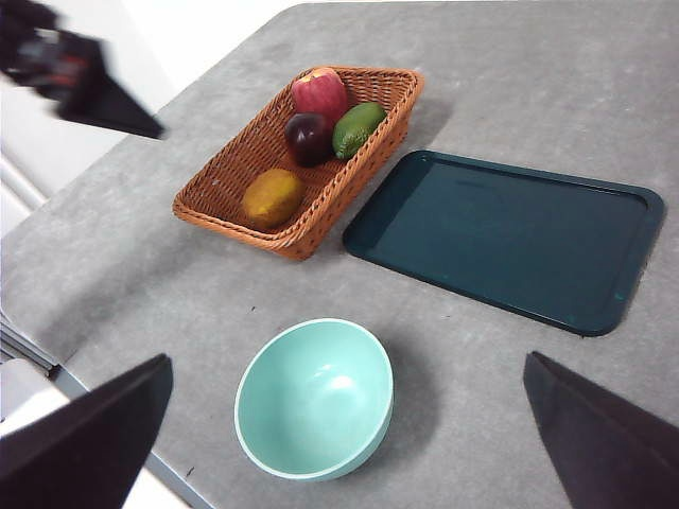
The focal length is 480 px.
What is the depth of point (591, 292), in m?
0.386
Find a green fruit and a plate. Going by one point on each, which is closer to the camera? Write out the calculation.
Green fruit: at (358, 127), depth ≈ 53.5 cm
Plate: at (510, 238), depth ≈ 44.4 cm
Depths: 44.4 < 53.5
Answer: plate
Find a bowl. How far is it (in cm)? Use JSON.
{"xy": [314, 399], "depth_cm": 38.8}
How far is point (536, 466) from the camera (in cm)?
32.1
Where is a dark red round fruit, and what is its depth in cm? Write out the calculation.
Location: (308, 136)
Edges: (308, 112), (308, 167)
Size in pixels = 167 - 112 = 55 px
Real size ≈ 6.2 cm
Depth = focal length · real size / size in pixels = 480 · 6.2 / 55 = 54.1 cm
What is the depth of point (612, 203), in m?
0.436
